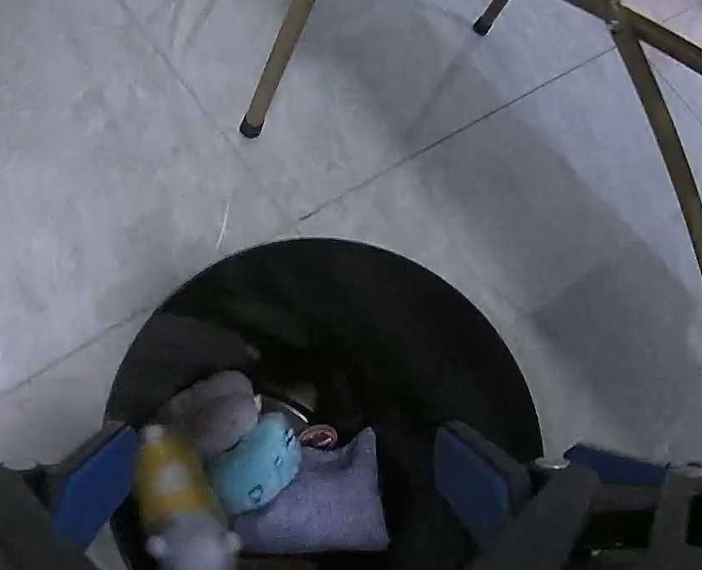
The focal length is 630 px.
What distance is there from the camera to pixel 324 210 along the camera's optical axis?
658mm

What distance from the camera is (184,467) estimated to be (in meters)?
0.415

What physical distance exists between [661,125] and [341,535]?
0.351 metres

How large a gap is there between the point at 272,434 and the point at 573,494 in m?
0.382

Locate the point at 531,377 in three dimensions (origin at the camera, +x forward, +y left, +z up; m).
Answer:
(0.666, -0.199, -0.101)

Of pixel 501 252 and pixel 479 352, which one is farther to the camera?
pixel 501 252

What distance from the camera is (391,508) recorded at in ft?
1.489

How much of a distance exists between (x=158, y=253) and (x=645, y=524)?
0.545 meters

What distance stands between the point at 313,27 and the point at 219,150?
0.783 ft

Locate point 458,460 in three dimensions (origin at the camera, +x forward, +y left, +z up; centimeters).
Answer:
(13.1, -2.3, -3.7)

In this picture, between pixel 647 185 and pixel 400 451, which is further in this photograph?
pixel 647 185

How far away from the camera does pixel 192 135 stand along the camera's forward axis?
2.099ft

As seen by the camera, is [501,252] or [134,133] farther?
[501,252]

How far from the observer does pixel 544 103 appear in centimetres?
84.8

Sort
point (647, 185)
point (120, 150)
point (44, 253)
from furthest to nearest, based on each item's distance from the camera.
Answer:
1. point (647, 185)
2. point (120, 150)
3. point (44, 253)

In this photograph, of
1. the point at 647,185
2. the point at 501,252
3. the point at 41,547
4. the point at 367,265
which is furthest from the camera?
the point at 647,185

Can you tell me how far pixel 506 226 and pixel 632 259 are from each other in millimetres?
207

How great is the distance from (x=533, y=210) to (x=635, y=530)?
2.326 feet

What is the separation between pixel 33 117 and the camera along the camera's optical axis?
58.4cm

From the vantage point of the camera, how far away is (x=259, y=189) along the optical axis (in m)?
0.640

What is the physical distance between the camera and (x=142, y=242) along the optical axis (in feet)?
1.887

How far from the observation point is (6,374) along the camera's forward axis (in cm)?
48.6

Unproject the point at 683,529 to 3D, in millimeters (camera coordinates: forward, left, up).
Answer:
(77, -48, -35)
